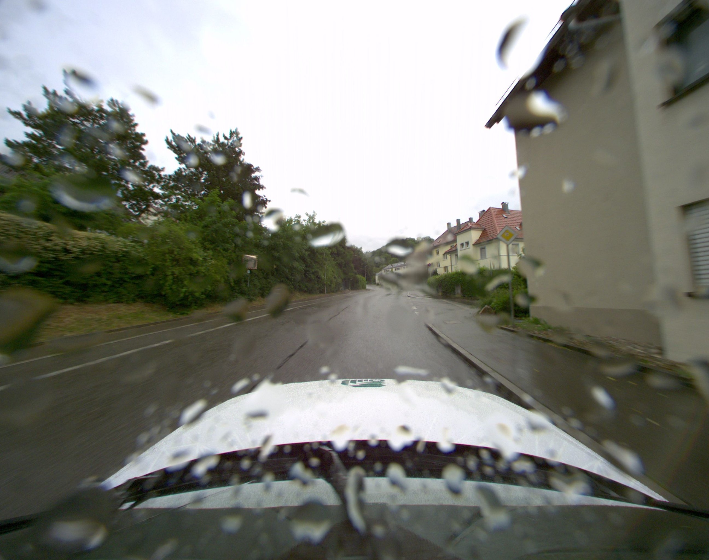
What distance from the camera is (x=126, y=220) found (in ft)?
38.3

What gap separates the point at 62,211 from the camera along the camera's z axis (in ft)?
36.3

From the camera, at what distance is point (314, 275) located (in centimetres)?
2801

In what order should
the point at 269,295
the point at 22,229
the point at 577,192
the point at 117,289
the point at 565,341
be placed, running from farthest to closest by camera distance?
the point at 269,295, the point at 117,289, the point at 22,229, the point at 577,192, the point at 565,341

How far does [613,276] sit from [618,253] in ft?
1.42

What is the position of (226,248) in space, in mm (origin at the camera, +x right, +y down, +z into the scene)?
(-7436, -1625, 14784)

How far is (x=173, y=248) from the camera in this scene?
1172 centimetres

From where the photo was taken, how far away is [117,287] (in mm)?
10291

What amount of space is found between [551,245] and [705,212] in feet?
10.6

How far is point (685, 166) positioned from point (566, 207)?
2.63 metres

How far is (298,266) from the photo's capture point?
895 inches

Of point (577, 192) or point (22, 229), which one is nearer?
point (577, 192)

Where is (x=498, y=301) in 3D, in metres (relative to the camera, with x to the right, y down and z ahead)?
(4.79, 0.78, 9.14)

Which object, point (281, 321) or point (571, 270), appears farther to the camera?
point (281, 321)

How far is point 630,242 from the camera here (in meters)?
4.90

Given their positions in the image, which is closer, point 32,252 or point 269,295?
point 32,252

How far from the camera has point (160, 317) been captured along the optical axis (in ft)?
34.9

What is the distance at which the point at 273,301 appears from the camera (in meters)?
19.7

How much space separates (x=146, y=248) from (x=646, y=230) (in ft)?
49.7

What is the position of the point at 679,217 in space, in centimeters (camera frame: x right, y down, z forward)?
(462, -87, 384)

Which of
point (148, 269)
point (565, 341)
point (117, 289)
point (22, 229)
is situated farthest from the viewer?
point (148, 269)

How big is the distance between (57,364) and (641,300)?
10.8m

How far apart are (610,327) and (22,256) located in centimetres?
1454
